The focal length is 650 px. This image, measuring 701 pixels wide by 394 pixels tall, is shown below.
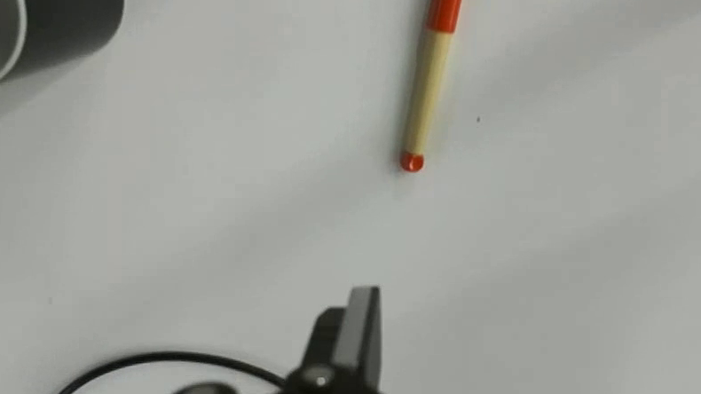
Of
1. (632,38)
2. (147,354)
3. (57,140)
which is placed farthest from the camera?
(147,354)

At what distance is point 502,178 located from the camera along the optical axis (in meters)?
0.394

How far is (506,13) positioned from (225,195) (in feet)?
0.673

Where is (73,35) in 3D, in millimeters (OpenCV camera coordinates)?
(-139, -82, 358)

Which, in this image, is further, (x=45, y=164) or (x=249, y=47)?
(x=45, y=164)

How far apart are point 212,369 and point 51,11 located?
0.258 meters

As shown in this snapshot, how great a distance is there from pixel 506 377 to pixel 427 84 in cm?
21.1

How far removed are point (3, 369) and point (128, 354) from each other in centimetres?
9.4

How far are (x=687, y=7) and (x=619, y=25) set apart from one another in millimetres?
38

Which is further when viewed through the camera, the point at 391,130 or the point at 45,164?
the point at 45,164

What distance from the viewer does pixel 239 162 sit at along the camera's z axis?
419mm

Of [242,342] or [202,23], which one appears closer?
[202,23]

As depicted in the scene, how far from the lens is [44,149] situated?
436 mm

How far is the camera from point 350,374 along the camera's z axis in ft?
0.380

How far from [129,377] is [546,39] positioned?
0.369m

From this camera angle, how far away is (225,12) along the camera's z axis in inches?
15.35

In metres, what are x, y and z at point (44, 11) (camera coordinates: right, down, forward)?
(-0.139, -0.084, 0.325)

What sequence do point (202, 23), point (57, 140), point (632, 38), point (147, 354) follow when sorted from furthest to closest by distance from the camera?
point (147, 354), point (57, 140), point (202, 23), point (632, 38)

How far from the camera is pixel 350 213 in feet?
1.372

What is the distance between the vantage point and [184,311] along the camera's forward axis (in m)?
0.461

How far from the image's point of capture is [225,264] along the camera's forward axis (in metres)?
0.445

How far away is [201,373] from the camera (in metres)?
0.478

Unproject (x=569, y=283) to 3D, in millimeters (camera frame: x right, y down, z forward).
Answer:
(143, 56, 410)
